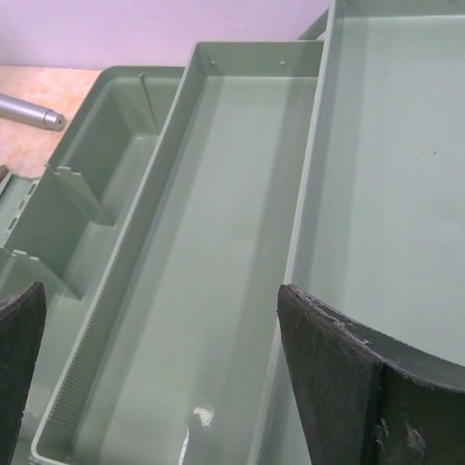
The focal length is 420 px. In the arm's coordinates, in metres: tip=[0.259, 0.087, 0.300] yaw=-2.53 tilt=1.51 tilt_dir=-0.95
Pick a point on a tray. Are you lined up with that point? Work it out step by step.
Tray: at (161, 399)
Spot straight below the gripper: (199, 408)
Offset right in the picture: about -0.025 m
Offset up in the picture: about 0.008 m
Picture right, in the arm's axes = (cos(yaw), sin(yaw)) = (cos(-2.53), sin(-2.53)) = (-0.819, -0.574)
Picture up, in the arm's axes = (-sin(yaw), cos(yaw)) = (0.574, -0.819)
Move = offset right * picture right + offset up * picture up = -0.025 * (-0.819, -0.574) + 0.008 * (0.574, -0.819) = (0.025, 0.008) m
New position = tip + move = (0.259, 0.087) + (0.025, 0.008) = (0.284, 0.095) m
Length of the move = sqrt(0.025^2 + 0.008^2) = 0.026 m
Lined up (within 0.02 m)? 0.026 >= 0.02, so no
